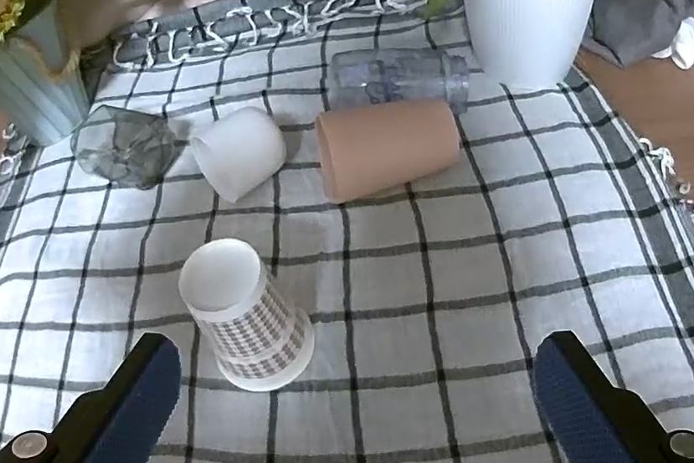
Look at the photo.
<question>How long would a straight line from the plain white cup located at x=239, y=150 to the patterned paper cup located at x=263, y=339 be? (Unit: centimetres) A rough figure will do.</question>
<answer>Straight line: 17 centimetres.</answer>
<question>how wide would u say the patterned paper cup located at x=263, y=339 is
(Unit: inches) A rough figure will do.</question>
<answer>Something like 2 inches.</answer>
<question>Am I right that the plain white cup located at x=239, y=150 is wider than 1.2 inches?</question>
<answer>Yep</answer>
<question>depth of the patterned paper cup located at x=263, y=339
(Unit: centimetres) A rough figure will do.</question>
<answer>Estimated at 30 centimetres.</answer>
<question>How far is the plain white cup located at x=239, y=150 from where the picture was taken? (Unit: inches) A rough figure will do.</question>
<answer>16 inches from the camera.</answer>
